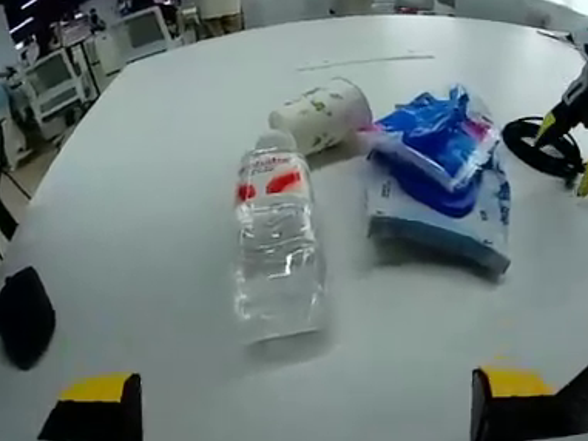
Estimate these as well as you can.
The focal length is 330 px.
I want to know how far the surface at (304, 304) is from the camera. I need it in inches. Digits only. 7.3
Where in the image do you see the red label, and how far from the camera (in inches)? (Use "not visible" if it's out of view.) (284, 182), 8.1 inches
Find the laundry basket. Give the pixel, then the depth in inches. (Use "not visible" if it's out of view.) not visible
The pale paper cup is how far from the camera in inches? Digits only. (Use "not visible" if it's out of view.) 11.3
